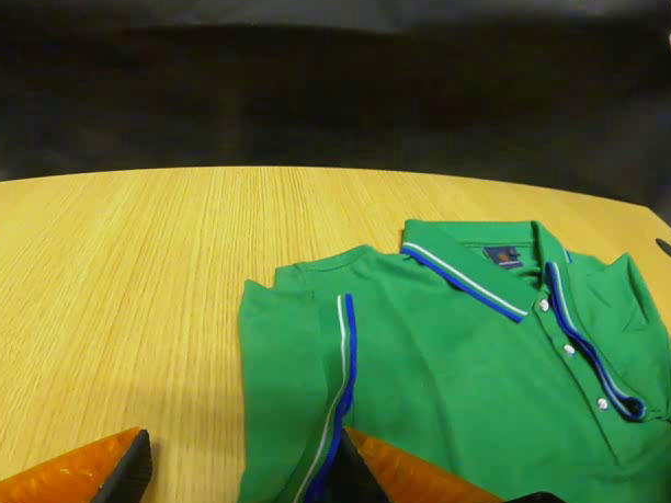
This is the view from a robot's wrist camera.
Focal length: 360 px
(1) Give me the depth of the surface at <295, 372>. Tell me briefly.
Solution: About 15.1 centimetres.
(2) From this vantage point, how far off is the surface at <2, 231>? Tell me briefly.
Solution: The surface at <2, 231> sits about 18.0 centimetres away.
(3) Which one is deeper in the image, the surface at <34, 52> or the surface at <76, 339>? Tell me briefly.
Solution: The more distant is the surface at <34, 52>.
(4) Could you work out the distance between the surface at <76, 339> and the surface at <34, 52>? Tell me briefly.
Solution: The distance is about 34.2 centimetres.
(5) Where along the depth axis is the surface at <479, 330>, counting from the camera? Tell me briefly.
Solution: Depth: 19.9 centimetres.
